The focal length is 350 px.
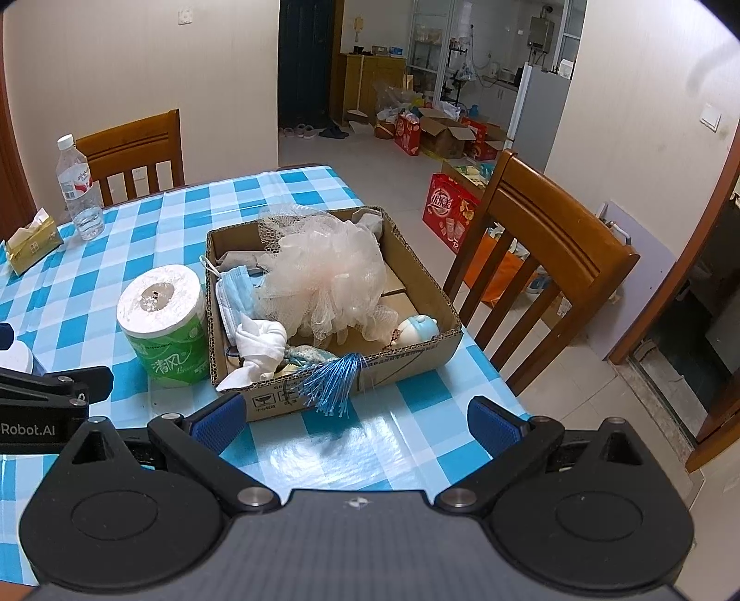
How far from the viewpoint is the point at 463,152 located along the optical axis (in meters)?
2.998

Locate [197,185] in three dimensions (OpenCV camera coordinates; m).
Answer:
(-0.359, -0.291, 0.659)

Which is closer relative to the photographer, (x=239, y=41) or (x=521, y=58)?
(x=239, y=41)

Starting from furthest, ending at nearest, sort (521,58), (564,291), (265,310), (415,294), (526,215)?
1. (521,58)
2. (526,215)
3. (564,291)
4. (415,294)
5. (265,310)

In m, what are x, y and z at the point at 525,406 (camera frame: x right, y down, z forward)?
(0.640, 0.346, 1.192)

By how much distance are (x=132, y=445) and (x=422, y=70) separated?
4211 mm

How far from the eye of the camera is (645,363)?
1.332 meters

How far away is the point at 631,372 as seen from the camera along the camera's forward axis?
52.01 inches

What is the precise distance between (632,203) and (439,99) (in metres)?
2.805

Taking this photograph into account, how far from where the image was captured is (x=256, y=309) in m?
0.342

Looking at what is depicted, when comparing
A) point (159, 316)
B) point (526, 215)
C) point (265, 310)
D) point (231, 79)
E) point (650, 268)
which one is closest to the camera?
point (159, 316)

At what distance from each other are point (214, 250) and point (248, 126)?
1.831 metres

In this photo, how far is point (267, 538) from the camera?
47mm

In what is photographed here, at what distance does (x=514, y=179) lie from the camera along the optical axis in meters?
0.625

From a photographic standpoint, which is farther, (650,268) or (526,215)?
(650,268)

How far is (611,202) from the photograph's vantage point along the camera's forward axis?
1.168m

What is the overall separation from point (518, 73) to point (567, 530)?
491.6 centimetres

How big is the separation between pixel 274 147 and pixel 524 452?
7.555 ft

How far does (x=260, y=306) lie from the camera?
1.105 feet

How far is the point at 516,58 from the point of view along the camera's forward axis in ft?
10.866

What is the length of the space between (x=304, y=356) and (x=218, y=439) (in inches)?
8.24

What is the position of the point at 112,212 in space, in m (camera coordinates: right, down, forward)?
(-0.532, -0.224, 0.575)

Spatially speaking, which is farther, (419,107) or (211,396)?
(419,107)
